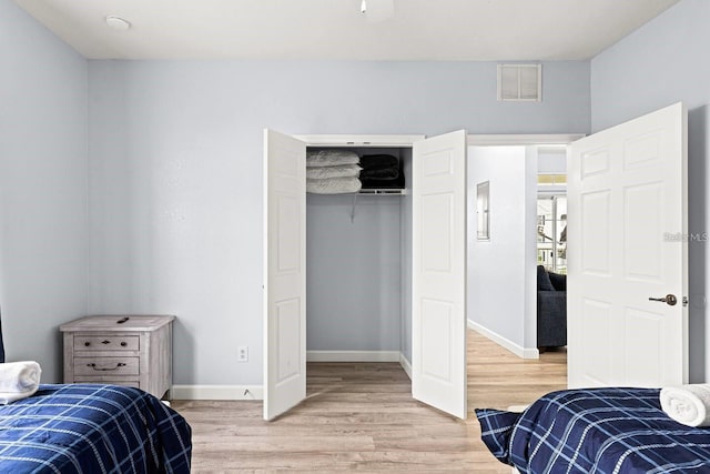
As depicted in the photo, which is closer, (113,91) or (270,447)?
(270,447)

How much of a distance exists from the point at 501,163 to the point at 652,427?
480 centimetres

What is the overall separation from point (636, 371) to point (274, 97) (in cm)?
315

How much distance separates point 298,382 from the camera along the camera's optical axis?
3.86 m

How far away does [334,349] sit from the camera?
209 inches

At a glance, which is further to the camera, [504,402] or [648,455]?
[504,402]

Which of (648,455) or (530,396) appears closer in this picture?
(648,455)

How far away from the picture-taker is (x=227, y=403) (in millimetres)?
3852

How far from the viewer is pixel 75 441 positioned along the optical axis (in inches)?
61.1

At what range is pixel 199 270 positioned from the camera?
3955 mm

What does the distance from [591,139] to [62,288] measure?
3871 mm

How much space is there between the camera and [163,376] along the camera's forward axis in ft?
12.2

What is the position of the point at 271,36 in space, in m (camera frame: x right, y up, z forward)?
(-0.58, 1.39, 3.48)

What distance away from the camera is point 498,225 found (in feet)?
20.5

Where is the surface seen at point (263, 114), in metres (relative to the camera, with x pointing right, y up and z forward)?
(-0.72, 0.96, 3.95)

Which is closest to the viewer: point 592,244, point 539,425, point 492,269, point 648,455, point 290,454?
point 648,455

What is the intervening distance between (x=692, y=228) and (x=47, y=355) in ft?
13.5

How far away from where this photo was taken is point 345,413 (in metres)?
3.62

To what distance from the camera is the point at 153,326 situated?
139 inches

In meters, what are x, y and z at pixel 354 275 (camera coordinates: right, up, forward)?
(-0.01, -0.41, 5.29)

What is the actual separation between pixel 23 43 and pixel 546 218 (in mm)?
7165

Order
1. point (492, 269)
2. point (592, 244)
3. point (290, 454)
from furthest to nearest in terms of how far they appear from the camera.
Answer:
point (492, 269) > point (592, 244) > point (290, 454)

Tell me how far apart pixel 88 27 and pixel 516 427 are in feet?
11.5
